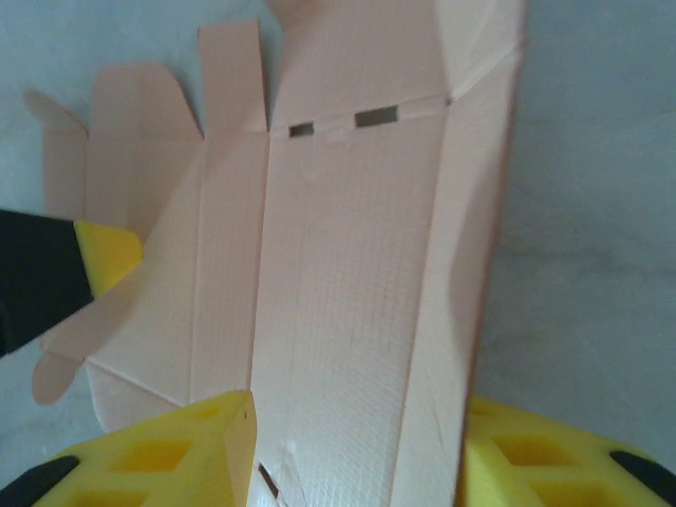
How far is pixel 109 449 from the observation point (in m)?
0.067

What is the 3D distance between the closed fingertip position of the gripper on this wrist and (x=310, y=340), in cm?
7.6

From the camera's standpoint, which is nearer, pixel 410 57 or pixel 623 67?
pixel 623 67

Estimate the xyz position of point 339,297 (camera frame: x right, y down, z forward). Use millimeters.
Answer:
(2, 16, 158)

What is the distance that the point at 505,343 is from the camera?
0.447 ft

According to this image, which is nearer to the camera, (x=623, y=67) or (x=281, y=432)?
(x=623, y=67)

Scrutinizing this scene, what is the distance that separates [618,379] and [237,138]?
17.0cm

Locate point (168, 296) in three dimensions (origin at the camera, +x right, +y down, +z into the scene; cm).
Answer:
(-8.8, 2.2, 22.1)

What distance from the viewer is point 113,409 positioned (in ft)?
0.838

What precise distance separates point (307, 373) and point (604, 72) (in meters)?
0.143

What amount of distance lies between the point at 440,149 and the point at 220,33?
12.7 cm

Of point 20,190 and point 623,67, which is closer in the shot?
point 623,67

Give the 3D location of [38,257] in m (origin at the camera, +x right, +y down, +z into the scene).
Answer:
(-0.122, 0.001, 0.170)

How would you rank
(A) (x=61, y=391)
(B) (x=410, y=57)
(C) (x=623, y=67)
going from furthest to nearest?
(A) (x=61, y=391) > (B) (x=410, y=57) > (C) (x=623, y=67)

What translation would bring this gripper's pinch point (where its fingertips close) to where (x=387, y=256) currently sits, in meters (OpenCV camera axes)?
(0.017, -0.035, 0.051)

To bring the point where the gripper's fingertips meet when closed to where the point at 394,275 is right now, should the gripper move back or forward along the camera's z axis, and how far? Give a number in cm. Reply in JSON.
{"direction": "forward", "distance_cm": 4.8}

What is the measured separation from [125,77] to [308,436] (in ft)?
0.696

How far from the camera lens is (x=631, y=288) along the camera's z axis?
0.118 metres

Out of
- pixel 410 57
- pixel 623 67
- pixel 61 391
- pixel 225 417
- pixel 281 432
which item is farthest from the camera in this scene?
pixel 61 391

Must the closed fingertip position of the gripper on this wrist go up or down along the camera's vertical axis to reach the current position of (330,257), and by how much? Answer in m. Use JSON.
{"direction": "up", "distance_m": 0.034}

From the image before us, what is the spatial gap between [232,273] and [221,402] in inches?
4.63

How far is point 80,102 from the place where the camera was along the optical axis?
25.4 centimetres

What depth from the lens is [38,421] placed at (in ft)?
1.004

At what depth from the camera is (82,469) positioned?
6.1 cm

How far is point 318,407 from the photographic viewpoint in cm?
16.5

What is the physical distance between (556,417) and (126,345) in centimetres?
22.5

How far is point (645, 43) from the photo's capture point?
0.113 metres
